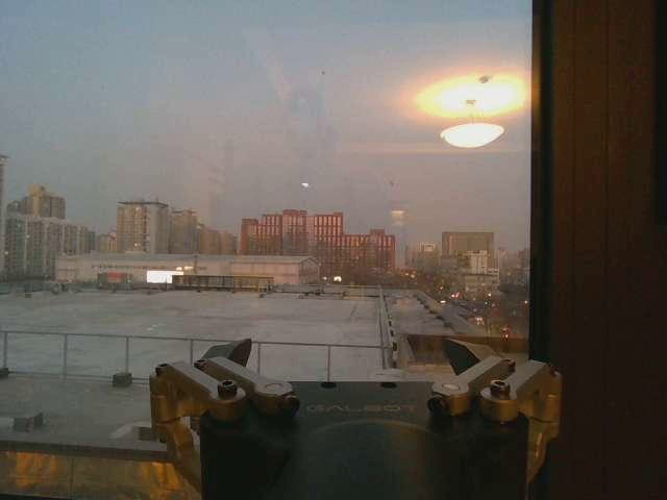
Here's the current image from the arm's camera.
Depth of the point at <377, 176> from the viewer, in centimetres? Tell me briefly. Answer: The z-distance from the camera to the point at <377, 176> is 60.3 cm.
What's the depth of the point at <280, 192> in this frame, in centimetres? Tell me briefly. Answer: Measured from the camera, the point at <280, 192> is 62.1 cm away.
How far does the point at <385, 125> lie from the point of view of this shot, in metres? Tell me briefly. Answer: The estimated depth of the point at <385, 125> from the camera is 0.587 m.
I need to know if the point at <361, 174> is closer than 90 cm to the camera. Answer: yes
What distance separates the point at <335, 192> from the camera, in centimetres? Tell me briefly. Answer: The range from the camera to the point at <335, 192> is 61.0 cm.
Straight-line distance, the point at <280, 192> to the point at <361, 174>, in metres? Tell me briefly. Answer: The point at <361, 174> lies at a distance from the point at <280, 192> of about 0.124 m.
